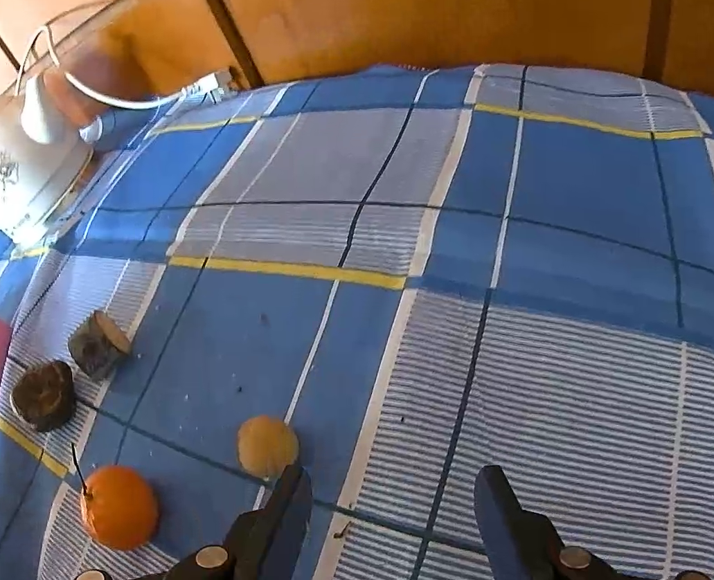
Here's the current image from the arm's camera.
Prompt: What's the z-distance of the surface at (494,131) from the camera? In metres, please. Reply in plain English.
Response: The surface at (494,131) appears at a camera distance of 0.259 m.

Prompt: From the camera, how far is the surface at (313,382)? In metres, please. Reply in plain English.
Response: The distance between the lens and the surface at (313,382) is 0.194 m.

Prompt: For the surface at (543,480) and the surface at (445,381), which is farther from the camera? Reply in plain English.
Response: Of the two, the surface at (543,480) and the surface at (445,381), the farther is the surface at (445,381).

Prompt: Could you estimate how far the surface at (630,200) is from the camera? In metres, please. Reply in plain English.
Response: By my estimate, the surface at (630,200) is 0.201 m from the camera.

Prompt: In terms of depth, which comes first from the camera: the surface at (113,351) or the surface at (588,420)? Reply in plain English.
Response: Between the surface at (113,351) and the surface at (588,420), the one that comes first in depth is the surface at (588,420).

